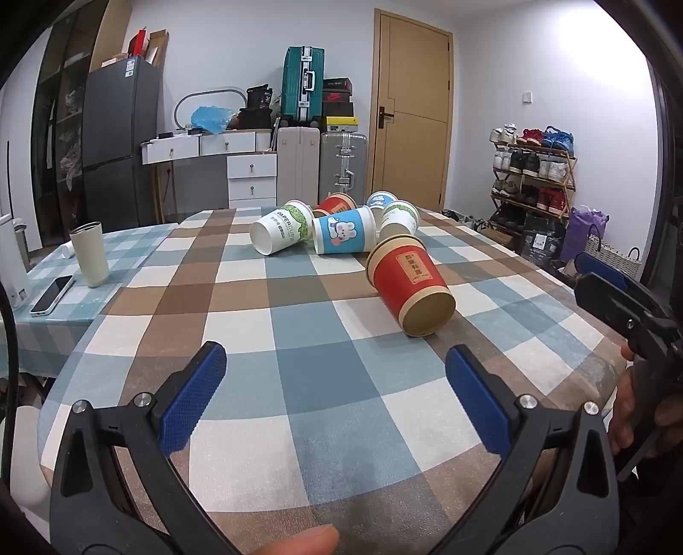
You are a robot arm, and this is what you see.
Which of these is closer to the viewer: the shoe rack @ (534, 171) or the white-green cup @ (282, 234)? Answer: the white-green cup
Find the real distance, not the image one, between pixel (357, 142) and the red cup @ (408, 284). [feet] A rough figure will do. Answer: 6 feet
If you measured straight from the shoe rack @ (534, 171) to the white-green cup @ (282, 234) with a ruler, what would you get (feet)? A rough figure will do. Answer: 6 feet
how far away is the blue rabbit cup @ (344, 234) from pixel (528, 210)
[feet] A rough figure will do. Answer: 6 feet
Can you tell if pixel (223, 282) is more than 2 feet away from the camera? (Y/N) Answer: N
Distance from camera to the red cup @ (408, 284): does it exceed 0.9 feet? (Y/N) Answer: N
What's the camera depth reading for pixel (528, 210) (feet)? A rough figure will do. Answer: 5 feet
the blue rabbit cup @ (344, 234) further than 3 feet from cam
(Y/N) Answer: N
